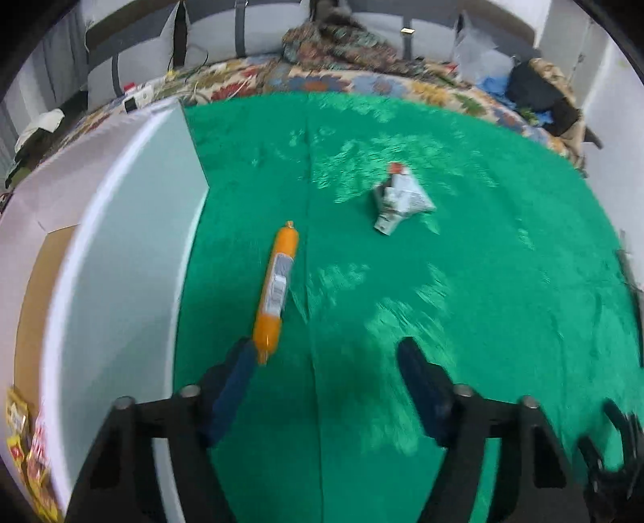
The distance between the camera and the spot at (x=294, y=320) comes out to 16.1 cm.
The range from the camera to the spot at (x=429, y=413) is 7.3 cm.
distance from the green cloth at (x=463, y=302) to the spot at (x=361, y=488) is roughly 15.3 cm
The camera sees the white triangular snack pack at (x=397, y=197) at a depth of 17.5 cm.
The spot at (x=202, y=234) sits 18.9 cm from the camera.
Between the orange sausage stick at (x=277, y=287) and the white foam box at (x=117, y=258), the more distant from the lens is the orange sausage stick.
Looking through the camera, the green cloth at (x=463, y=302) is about 17.1 cm away.
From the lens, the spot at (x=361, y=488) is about 11.2 cm away.
